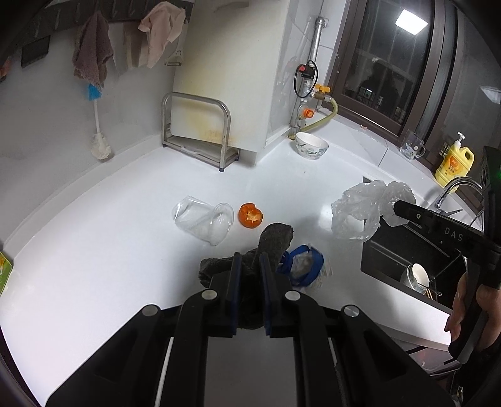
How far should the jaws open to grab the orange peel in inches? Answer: I'd estimate 1.6 inches.
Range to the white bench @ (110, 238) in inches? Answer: The camera is 10.5 inches from the white bench.
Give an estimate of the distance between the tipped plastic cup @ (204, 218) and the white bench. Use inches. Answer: 7.1 inches
